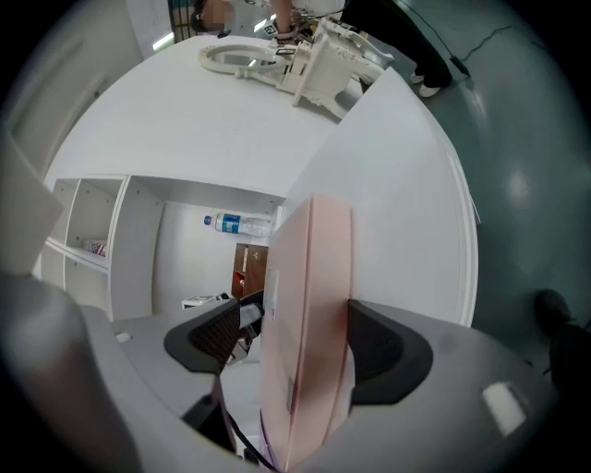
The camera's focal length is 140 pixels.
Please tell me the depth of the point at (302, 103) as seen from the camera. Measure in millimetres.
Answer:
725 millimetres
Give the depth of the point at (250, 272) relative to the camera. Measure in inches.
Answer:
15.6 inches
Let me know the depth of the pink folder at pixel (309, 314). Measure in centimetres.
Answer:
7.5 centimetres
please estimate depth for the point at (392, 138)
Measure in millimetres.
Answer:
81 millimetres
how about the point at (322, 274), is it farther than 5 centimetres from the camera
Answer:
yep
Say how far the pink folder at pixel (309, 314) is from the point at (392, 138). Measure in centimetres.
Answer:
13.7 centimetres
